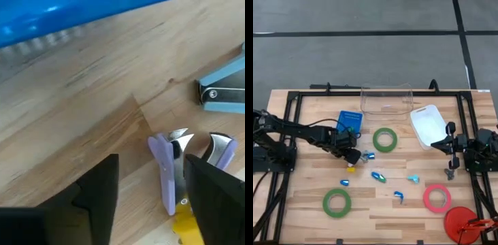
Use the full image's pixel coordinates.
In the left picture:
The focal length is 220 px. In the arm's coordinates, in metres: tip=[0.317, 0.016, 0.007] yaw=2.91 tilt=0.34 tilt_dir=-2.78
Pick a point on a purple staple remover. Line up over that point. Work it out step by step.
Purple staple remover: pixel (167, 194)
Where the gripper would land: (141, 152)
Error right in the picture: about 0.013 m
Error up in the picture: about -0.023 m
Picture right, in the arm's axes = (cos(yaw), sin(yaw)) = (cos(2.91), sin(2.91)) = (-0.973, 0.230)
Picture up, in the arm's axes = (-sin(yaw), cos(yaw)) = (-0.230, -0.973)
Move = error right * picture right + error up * picture up = 0.013 * (-0.973, 0.230) + (-0.023) * (-0.230, -0.973) = (-0.007, 0.025) m
Target = tip + move = (0.317, 0.016) + (-0.007, 0.025) = (0.310, 0.041) m
Distance to move = sqrt((-0.007)^2 + 0.025^2) = 0.026 m
Lined up before moving (within 0.02 m)? 0.026 >= 0.02, so no
